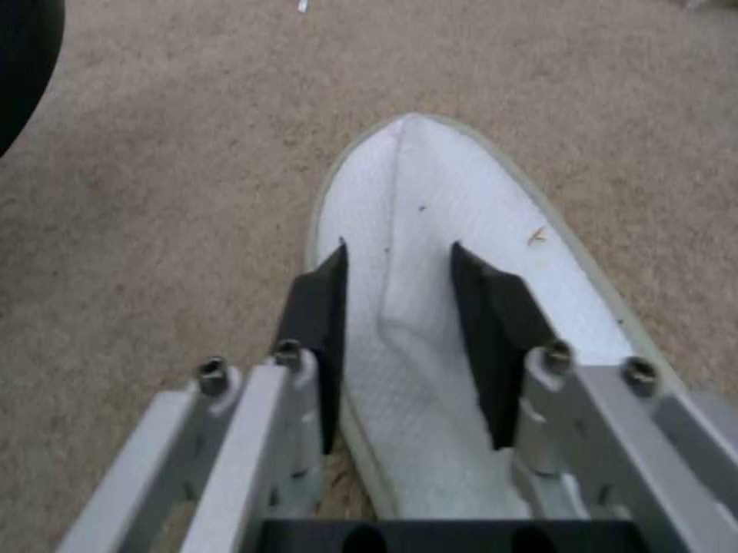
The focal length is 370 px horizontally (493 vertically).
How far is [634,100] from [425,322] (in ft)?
0.760

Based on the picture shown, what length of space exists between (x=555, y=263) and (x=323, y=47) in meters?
0.243

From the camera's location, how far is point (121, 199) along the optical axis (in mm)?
218

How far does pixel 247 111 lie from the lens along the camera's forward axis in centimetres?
26.7

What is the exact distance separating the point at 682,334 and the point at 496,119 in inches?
5.69

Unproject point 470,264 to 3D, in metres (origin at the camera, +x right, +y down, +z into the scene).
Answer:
(0.033, -0.003, 0.125)

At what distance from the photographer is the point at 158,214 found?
21.1 cm

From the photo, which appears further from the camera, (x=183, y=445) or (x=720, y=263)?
(x=720, y=263)

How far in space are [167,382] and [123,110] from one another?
19.4 cm

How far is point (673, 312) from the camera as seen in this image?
0.559 feet

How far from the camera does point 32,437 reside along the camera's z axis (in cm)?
14.5

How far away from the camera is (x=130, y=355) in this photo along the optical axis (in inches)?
6.46

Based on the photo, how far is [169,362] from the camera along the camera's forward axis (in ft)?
0.532

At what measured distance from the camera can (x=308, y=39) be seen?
0.327 metres

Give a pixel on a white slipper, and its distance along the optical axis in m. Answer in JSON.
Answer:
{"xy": [430, 176], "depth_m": 0.185}

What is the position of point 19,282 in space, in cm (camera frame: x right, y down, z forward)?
(-17.9, 0.3, 18.7)

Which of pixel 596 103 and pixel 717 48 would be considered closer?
pixel 596 103

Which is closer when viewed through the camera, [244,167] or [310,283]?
[310,283]
